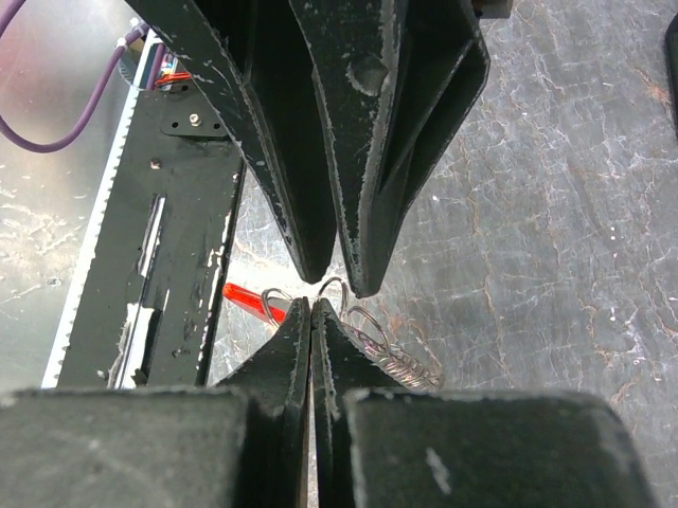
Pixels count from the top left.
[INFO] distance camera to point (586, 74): 392 mm
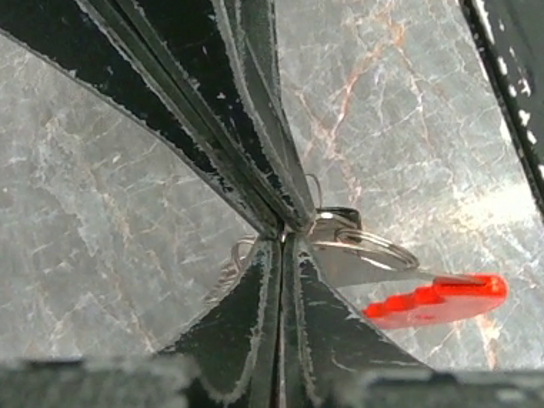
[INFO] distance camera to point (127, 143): 379 mm
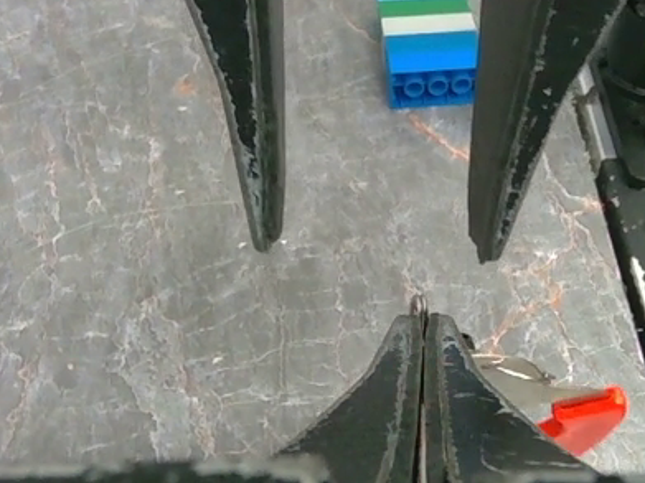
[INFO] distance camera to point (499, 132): 129 mm
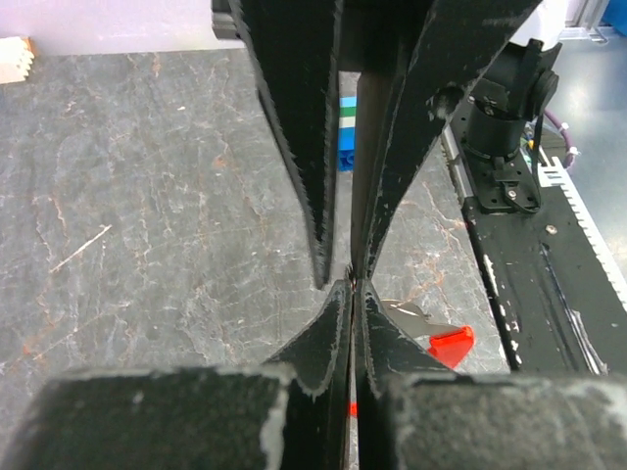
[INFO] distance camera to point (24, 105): 603 mm
